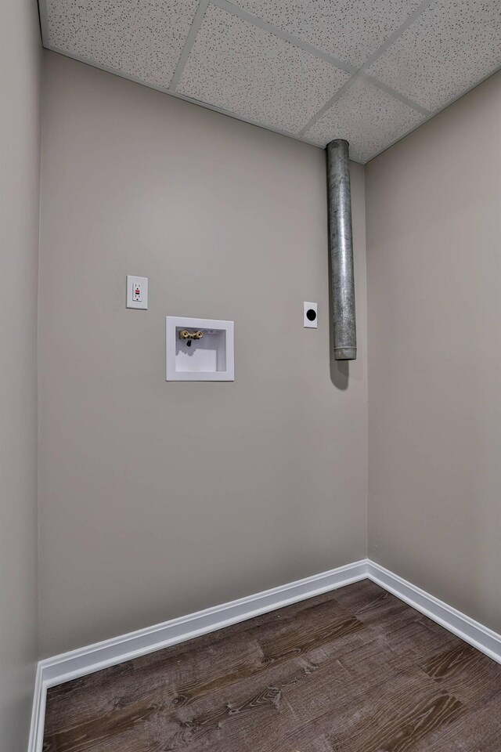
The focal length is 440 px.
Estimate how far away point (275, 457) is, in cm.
183.9
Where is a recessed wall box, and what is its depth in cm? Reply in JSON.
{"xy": [199, 349], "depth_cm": 172.7}
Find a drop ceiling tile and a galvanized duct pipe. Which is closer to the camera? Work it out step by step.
Drop ceiling tile: pixel (256, 74), depth ~ 155.9 cm
Galvanized duct pipe: pixel (341, 250), depth ~ 190.1 cm
Depths: 155.9 < 190.1
Closer to the camera: drop ceiling tile
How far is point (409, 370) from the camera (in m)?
1.890
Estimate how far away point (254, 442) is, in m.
1.796
